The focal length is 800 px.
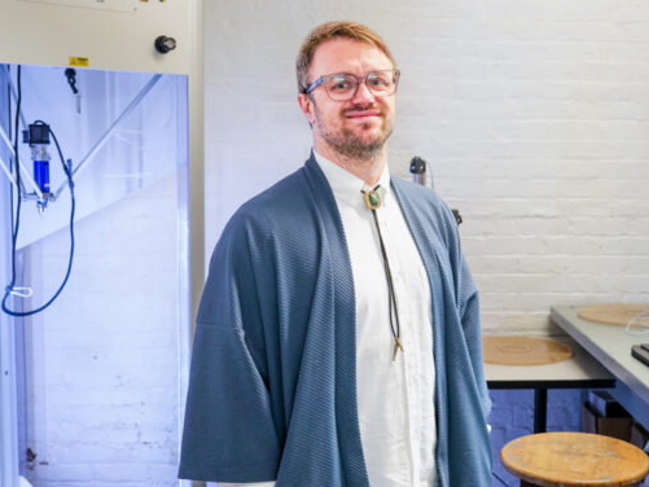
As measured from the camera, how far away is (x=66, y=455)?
3.10m

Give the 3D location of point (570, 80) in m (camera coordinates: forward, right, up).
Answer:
(2.96, 0.94, 0.62)

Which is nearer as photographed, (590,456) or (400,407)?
(400,407)

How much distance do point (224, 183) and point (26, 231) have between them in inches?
31.4

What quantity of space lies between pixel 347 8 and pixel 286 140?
1.80ft

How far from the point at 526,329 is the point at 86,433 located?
171 cm

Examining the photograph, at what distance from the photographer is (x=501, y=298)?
3070 mm

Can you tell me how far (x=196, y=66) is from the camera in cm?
228

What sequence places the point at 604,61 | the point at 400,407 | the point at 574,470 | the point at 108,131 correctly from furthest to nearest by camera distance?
the point at 604,61 → the point at 108,131 → the point at 574,470 → the point at 400,407

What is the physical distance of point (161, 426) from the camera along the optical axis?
3.07 m

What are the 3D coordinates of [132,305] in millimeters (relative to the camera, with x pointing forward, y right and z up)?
(2722, -624, -201)

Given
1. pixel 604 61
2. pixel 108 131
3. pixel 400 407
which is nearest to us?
pixel 400 407

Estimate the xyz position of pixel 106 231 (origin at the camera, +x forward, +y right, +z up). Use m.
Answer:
(2.92, -0.76, 0.05)

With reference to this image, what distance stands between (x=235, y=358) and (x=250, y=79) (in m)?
1.86

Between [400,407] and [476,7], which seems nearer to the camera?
[400,407]

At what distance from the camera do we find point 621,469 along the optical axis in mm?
1881

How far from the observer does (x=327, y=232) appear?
1.41 meters

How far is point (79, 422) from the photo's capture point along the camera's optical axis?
3.08 metres

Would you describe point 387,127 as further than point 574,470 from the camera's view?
No

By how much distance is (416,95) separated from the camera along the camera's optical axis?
2993 millimetres

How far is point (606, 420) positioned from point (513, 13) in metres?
1.54

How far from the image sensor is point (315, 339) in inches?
52.7

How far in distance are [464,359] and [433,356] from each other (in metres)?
0.07
